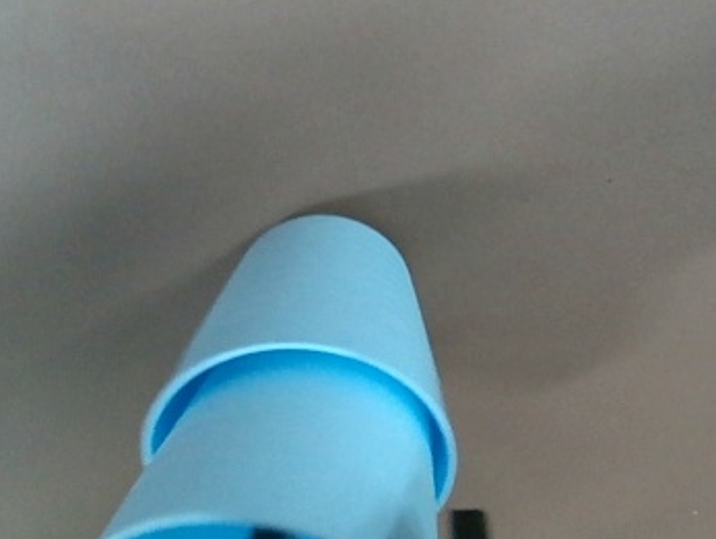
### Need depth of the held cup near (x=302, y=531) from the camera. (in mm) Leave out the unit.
137

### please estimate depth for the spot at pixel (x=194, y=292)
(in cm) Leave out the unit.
27.6

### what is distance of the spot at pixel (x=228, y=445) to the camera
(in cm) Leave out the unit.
15.6

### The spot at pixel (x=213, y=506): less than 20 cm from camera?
yes

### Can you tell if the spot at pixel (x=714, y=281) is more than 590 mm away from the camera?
no

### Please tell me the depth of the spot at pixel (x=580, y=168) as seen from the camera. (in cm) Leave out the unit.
25.0

